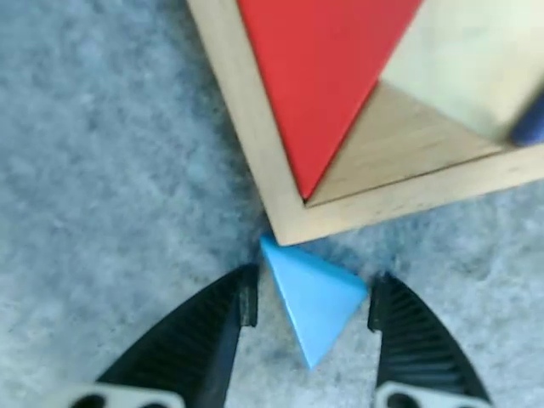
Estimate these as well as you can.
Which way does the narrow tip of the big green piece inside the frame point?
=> The big piece inside the frame is red, not green, and its narrow tip points down toward the frame's corner.
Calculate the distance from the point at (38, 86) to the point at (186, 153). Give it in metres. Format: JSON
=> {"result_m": 0.039}
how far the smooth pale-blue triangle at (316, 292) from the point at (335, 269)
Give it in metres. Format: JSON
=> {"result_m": 0.009}
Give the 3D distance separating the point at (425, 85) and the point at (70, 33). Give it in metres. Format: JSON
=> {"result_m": 0.084}
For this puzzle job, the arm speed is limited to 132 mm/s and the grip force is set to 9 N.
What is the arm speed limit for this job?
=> The arm speed limit is 132 mm/s.
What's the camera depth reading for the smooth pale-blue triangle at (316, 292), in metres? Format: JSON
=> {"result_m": 0.113}
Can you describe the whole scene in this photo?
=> A light wooden frame, holding a large red piece and part of a dark blue piece, sits on a mottled grey-blue surface. Just outside the frame's corner, a light blue triangular piece lies between two black gripper fingers.
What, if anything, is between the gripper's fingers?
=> A light blue triangular piece is between the fingers, though it isn't clear that they are gripping it firmly.
